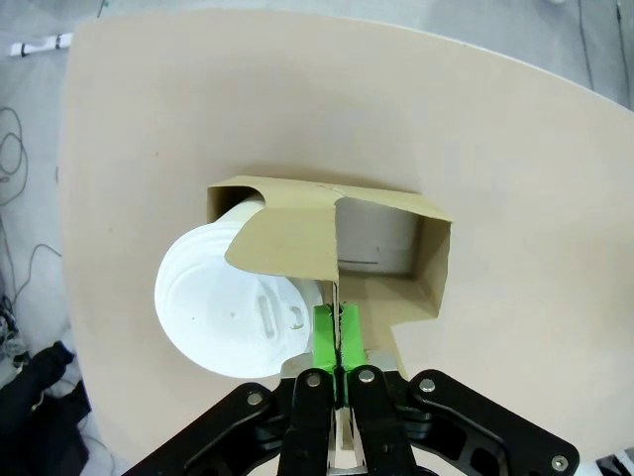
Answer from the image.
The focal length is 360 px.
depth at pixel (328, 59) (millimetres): 305
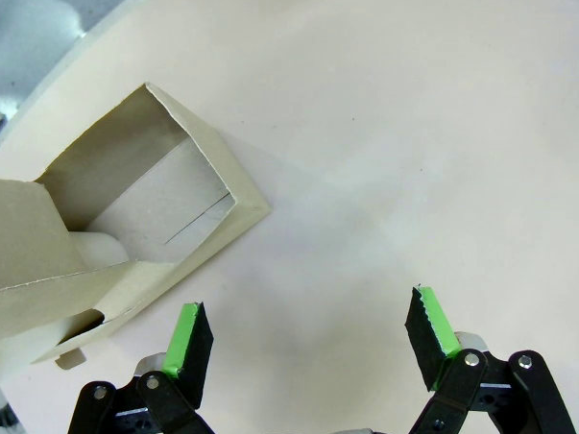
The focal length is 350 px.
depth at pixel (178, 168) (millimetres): 256
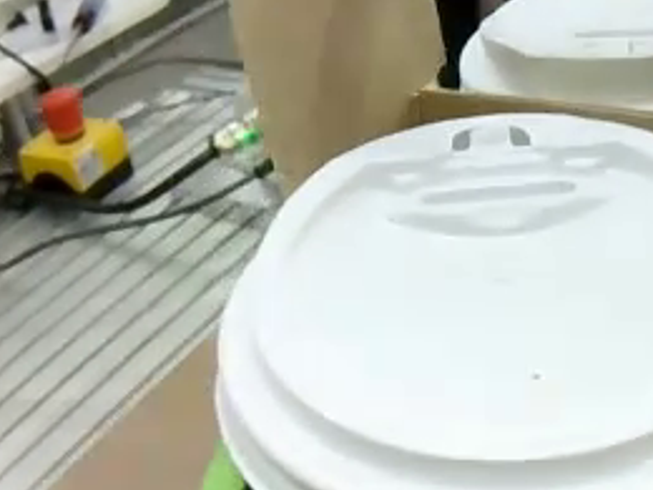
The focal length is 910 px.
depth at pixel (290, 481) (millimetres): 99
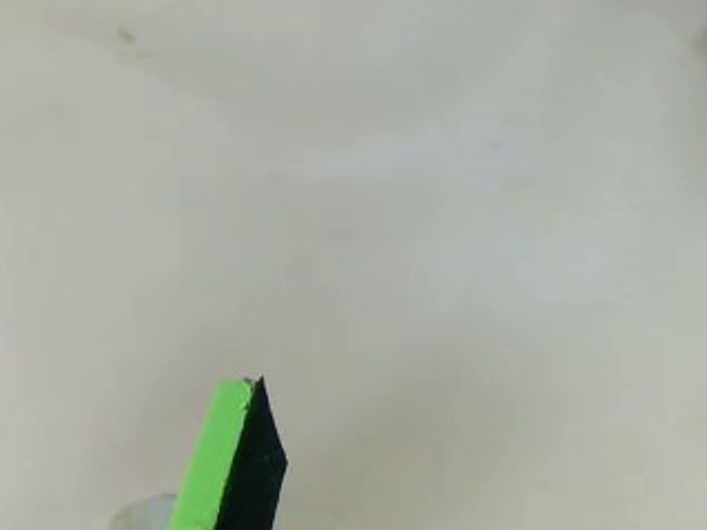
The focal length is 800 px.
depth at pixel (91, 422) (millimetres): 354
